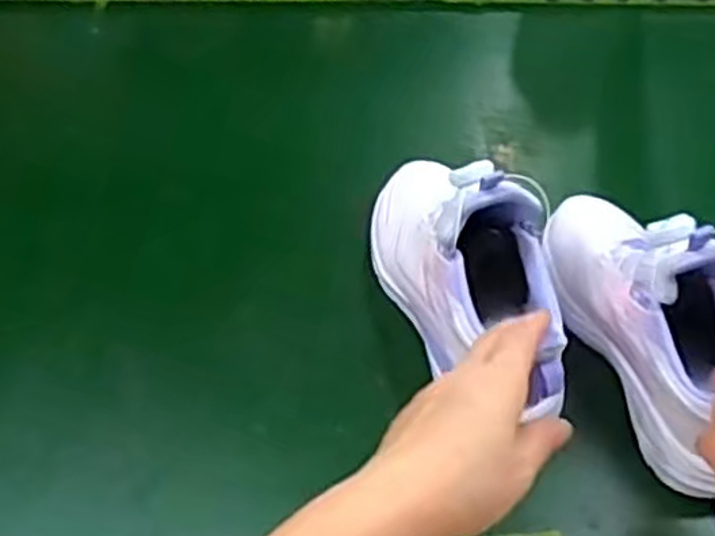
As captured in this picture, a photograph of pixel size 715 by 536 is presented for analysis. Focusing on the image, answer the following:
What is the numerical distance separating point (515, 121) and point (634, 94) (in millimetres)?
127

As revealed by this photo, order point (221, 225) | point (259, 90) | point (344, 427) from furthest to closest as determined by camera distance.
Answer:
point (259, 90), point (221, 225), point (344, 427)

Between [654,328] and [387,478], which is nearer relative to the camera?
[387,478]

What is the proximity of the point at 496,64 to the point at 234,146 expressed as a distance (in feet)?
0.850

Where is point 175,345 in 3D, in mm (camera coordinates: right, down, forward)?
(-121, 50, 622)

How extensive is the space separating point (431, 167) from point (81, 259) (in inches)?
10.47

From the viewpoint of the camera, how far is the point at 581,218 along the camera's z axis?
2.004 ft

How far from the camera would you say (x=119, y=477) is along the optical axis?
1.821 feet

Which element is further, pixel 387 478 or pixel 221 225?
pixel 221 225

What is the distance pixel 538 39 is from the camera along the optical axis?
0.826 m

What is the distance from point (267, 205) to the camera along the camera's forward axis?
2.378ft

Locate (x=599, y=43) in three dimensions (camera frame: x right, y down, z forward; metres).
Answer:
(0.236, -0.218, 0.826)

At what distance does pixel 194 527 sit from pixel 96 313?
0.186 metres

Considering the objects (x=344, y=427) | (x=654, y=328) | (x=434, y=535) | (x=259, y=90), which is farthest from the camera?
(x=259, y=90)

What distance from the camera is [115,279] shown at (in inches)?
26.26

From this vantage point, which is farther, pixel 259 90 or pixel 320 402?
pixel 259 90

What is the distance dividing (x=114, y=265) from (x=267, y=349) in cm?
14.4

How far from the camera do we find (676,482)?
53.2 cm

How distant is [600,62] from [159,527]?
0.557 meters

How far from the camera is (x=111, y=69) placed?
0.802m

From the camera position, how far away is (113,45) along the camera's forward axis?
81.2 centimetres

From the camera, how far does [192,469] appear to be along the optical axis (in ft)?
1.817

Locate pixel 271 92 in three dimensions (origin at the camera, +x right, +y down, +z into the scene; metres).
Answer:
(-0.079, -0.166, 0.826)
